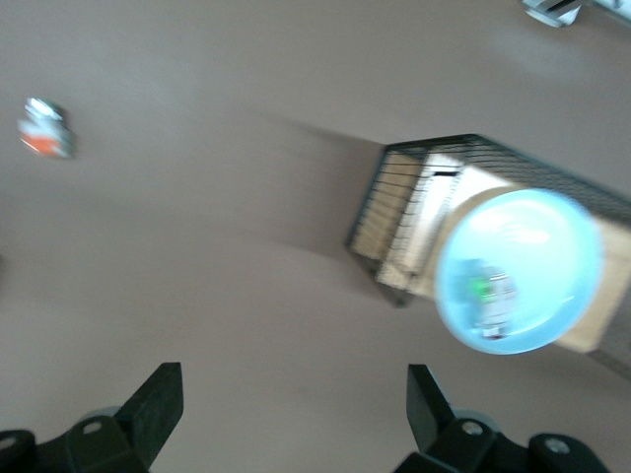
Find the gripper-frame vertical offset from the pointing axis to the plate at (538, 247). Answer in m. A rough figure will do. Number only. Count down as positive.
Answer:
-0.03
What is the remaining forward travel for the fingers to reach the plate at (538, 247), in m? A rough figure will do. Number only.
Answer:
0.27
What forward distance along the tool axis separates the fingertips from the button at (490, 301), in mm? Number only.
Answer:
234
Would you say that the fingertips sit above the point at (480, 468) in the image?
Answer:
yes
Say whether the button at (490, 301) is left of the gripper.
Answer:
no
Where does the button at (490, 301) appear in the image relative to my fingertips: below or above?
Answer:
above
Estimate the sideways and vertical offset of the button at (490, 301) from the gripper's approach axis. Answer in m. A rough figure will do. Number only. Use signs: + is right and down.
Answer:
0.19, 0.02
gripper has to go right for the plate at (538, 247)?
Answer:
yes
